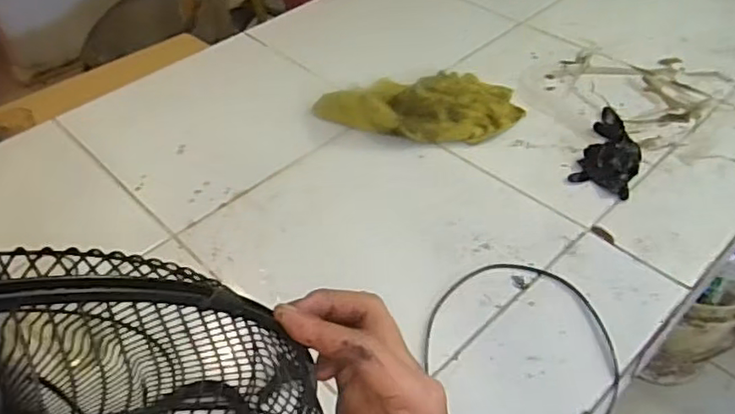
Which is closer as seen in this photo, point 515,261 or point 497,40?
point 515,261

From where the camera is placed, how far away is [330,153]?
0.986 m

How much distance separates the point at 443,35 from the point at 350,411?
1053 millimetres

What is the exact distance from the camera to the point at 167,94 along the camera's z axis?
3.864ft

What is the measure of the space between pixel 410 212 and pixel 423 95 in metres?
0.245

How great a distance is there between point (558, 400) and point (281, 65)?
33.48 inches

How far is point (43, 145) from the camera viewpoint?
3.302 feet

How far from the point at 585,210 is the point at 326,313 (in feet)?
2.076

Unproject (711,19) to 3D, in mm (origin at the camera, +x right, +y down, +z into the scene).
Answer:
(723, -395, 1293)

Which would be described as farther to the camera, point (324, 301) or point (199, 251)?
point (199, 251)

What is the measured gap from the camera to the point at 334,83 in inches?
46.54

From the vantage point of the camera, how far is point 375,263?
2.674 ft

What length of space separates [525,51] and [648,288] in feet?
1.967

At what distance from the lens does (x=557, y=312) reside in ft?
2.443

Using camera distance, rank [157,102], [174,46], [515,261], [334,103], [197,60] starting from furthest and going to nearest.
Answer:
1. [174,46]
2. [197,60]
3. [157,102]
4. [334,103]
5. [515,261]

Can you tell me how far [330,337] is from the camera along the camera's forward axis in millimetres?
294

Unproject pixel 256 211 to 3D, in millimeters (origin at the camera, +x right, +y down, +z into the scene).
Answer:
(-163, 7, 904)

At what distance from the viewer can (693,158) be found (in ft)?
3.037

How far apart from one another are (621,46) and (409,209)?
25.07 inches

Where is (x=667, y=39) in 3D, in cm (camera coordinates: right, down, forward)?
(60.9, -34.0, 125.0)

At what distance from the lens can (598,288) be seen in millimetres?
760

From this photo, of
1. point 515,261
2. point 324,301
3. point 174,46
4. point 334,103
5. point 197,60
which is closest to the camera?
point 324,301

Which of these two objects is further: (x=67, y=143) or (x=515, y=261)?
(x=67, y=143)
